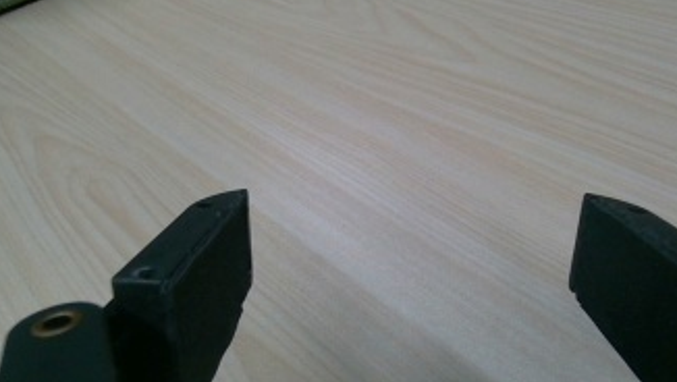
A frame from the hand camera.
<question>Is the spot at pixel <393, 370> nearer the camera than the spot at pixel <391, 1> is? Answer yes or no.</question>
<answer>yes</answer>
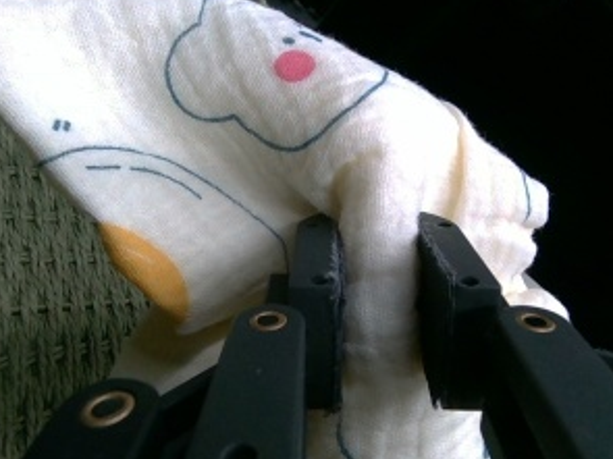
<question>Is the spot at pixel <123, 71> nearer the camera than the spot at pixel <21, 327> is? Answer yes or no.</question>
<answer>yes</answer>
